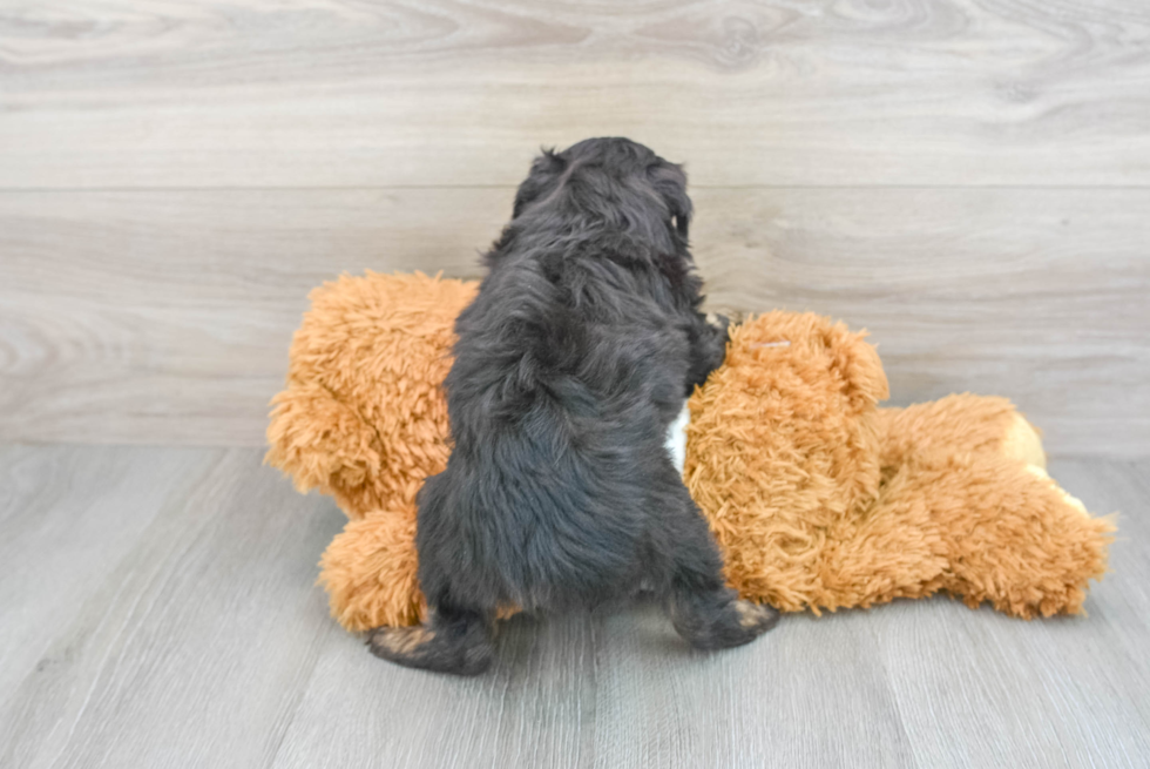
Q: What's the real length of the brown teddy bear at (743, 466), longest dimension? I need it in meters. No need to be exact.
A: 0.47 meters
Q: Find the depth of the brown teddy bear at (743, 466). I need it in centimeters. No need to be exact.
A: 56 centimeters
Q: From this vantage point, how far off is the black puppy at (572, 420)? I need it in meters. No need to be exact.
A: 0.49 meters
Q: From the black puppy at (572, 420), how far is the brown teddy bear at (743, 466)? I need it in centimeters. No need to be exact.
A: 12 centimeters
